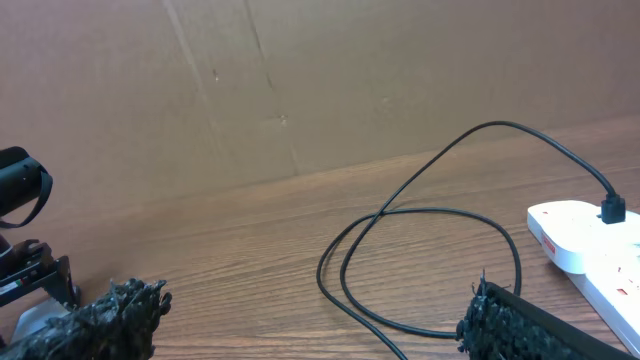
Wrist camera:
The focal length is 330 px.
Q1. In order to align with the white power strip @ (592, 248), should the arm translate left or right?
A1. Right

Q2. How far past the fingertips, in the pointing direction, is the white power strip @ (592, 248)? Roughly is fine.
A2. 14 centimeters

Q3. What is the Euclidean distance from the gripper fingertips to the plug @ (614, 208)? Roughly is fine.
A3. 29 centimeters

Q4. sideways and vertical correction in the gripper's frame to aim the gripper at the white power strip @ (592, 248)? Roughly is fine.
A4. Right by 22 centimeters, down by 9 centimeters

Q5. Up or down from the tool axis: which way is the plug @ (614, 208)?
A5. Down

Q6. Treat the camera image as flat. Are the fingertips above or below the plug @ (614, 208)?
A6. Below

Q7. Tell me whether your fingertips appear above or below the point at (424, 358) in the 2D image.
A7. Above

